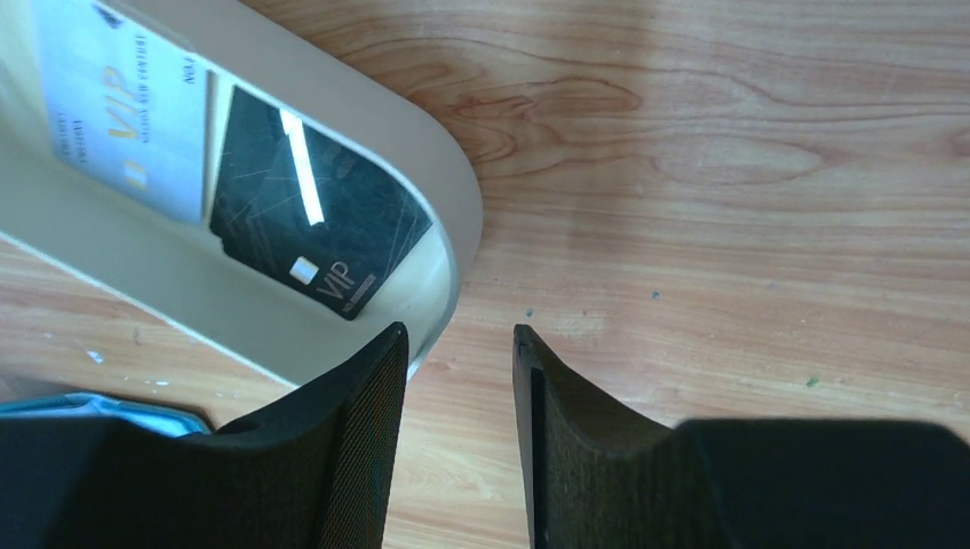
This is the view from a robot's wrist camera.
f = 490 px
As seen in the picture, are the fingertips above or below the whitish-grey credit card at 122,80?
Below
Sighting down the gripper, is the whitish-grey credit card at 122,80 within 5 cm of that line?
No
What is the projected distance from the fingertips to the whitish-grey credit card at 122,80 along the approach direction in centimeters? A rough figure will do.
7
